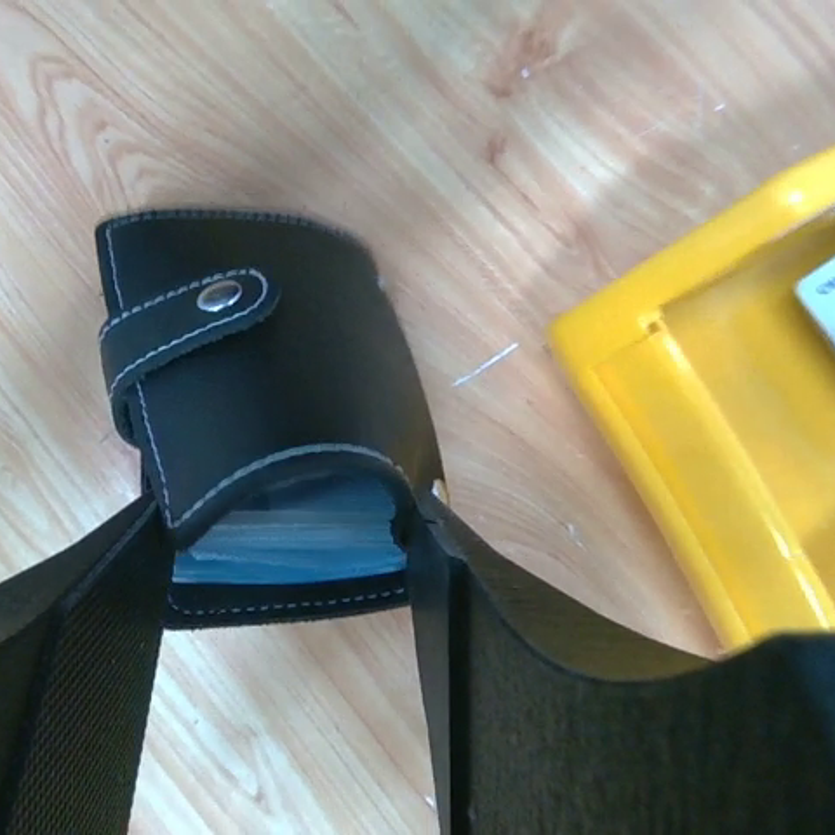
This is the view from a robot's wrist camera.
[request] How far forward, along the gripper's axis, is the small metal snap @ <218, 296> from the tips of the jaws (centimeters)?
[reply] About 3.7 centimeters.
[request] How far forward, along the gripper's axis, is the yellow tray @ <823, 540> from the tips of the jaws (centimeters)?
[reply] About 2.8 centimeters.
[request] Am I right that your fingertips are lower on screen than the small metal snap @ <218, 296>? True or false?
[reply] True.
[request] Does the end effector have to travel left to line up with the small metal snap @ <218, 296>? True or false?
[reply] True.
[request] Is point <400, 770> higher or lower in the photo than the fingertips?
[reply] Lower.
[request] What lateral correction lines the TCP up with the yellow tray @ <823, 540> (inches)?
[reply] Right: 5.8 inches.
